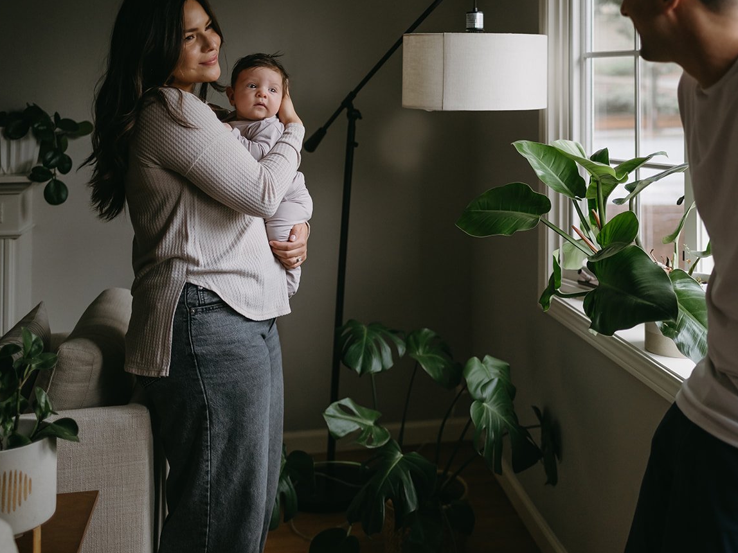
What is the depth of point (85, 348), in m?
2.092
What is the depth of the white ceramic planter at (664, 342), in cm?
209.0
